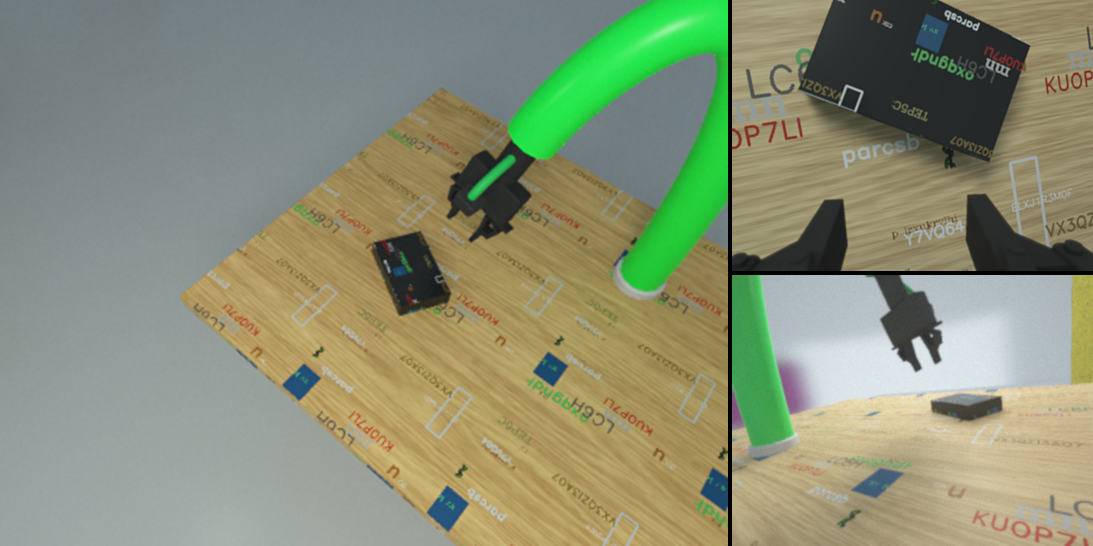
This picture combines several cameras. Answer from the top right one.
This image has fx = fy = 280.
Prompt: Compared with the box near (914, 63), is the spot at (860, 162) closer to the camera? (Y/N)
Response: N

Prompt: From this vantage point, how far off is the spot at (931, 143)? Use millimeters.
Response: ~232 millimeters

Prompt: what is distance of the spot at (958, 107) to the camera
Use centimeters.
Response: ~20 centimeters

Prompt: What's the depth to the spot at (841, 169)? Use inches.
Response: ~9 inches

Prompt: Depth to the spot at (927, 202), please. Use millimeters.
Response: ~235 millimeters

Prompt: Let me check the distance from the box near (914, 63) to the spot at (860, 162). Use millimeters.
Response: ~87 millimeters

